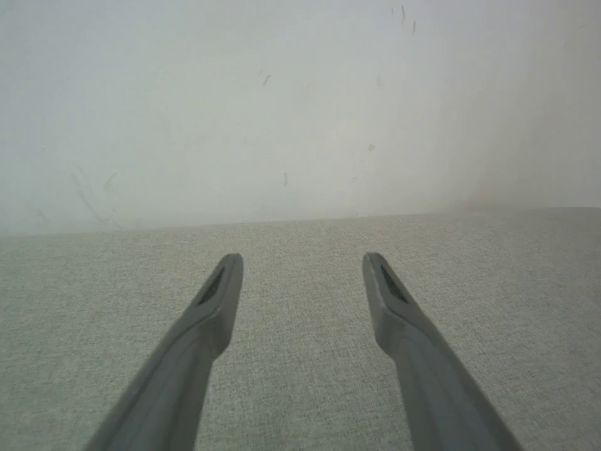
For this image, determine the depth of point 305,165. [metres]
0.427
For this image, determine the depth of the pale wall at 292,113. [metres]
0.384
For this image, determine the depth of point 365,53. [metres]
0.362
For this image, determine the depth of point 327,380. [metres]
0.161
